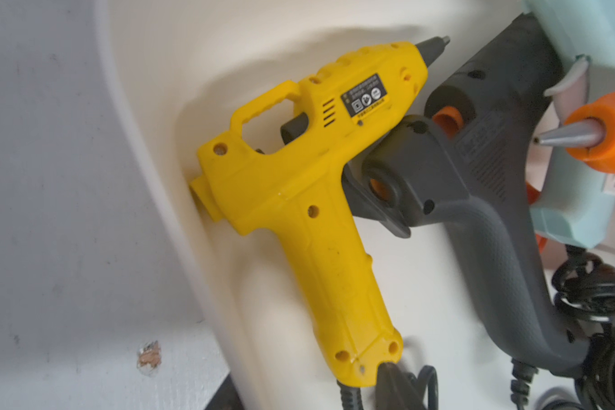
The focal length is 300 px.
If you sort the pale blue gun located at <601, 11> and the yellow gun located at <309, 198> by negative x ascending, which is at index 0, the yellow gun located at <309, 198> or the pale blue gun located at <601, 11>?
a. the pale blue gun
b. the yellow gun
a.
Were the black gun located at <498, 190> dragged directly toward the gripper, would it drift left or right in this view?
a. left
b. right
a.
If you subtract the horizontal image position of the black gun located at <498, 190> from that of the pale blue gun located at <601, 11>, measured from the left edge, is the result positive?
a. no
b. yes
b.
Trimming the image upward from its lower edge, which of the pale blue gun located at <601, 11> or the yellow gun located at <309, 198> is the last to be trimmed off?
a. the pale blue gun
b. the yellow gun
a.
